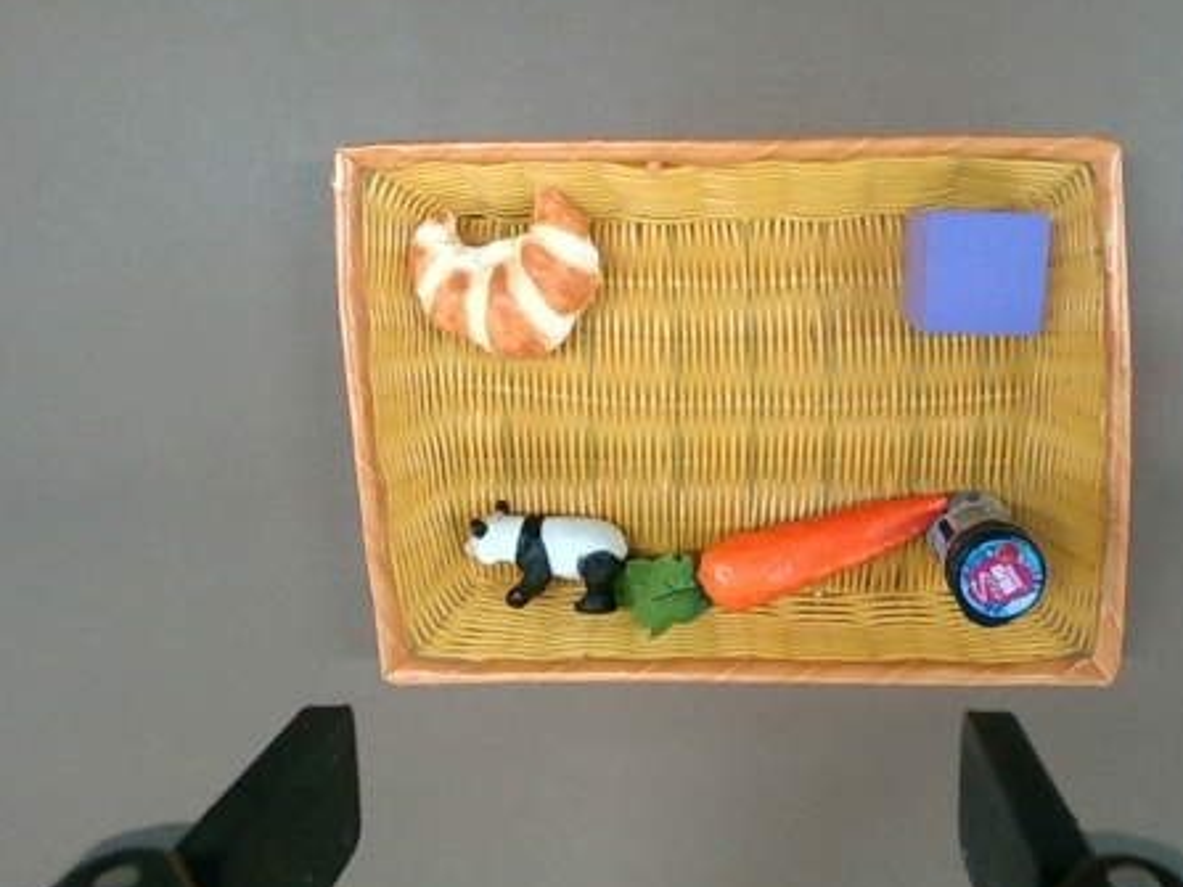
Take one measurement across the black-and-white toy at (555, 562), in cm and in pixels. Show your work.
Actual span ≈ 8.8 cm
Edges: (466, 548), (620, 573)
Span in the image = √((620 - 466)² + (573 - 548)²) = 156 px
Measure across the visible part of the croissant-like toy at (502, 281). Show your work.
Actual span ≈ 9.6 cm
Edges: (422, 301), (597, 259)
Span in the image = √((597 - 422)² + (301 - 259)²) = 180 px
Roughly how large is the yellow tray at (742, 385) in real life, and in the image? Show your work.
Actual span ≈ 39.6 cm
Edges: (353, 410), (1128, 410)
Span in the image = 1128 - 353 = 775 px
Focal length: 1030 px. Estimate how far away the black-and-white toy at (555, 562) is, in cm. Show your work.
Distance from the camera = focal length · actual span / span in the image = 1030 · 8.8 / 156 = 58.1 cm
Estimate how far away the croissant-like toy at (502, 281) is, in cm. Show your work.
Distance from the camera = focal length · actual span / span in the image = 1030 · 9.6 / 180 = 54.9 cm
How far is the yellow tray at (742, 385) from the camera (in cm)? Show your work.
Distance from the camera = focal length · actual span / span in the image = 1030 · 39.6 / 775 = 52.6 cm
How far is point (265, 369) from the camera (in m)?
0.591
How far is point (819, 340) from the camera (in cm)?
57.8
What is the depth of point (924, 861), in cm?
62.2
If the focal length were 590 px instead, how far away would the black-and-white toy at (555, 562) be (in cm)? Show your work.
Distance from the camera = focal length · actual span / span in the image = 590 · 8.8 / 156 = 33.3 cm
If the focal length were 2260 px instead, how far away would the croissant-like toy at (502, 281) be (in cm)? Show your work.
Distance from the camera = focal length · actual span / span in the image = 2260 · 9.6 / 180 = 120.5 cm
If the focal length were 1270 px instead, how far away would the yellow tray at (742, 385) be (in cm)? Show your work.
Distance from the camera = focal length · actual span / span in the image = 1270 · 39.6 / 775 = 64.9 cm
